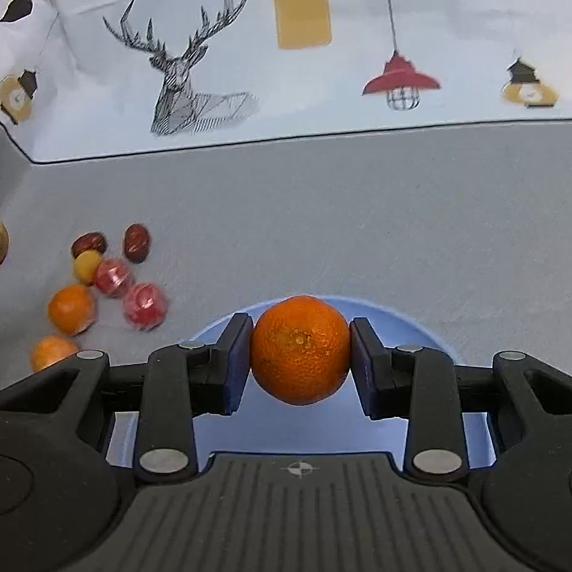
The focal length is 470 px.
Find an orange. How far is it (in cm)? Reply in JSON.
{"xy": [299, 348], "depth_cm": 12.2}
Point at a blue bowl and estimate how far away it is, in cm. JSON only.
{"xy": [421, 330], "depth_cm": 25.6}
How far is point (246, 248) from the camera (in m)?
0.361
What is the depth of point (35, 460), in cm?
5.2
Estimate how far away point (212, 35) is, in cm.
51.2
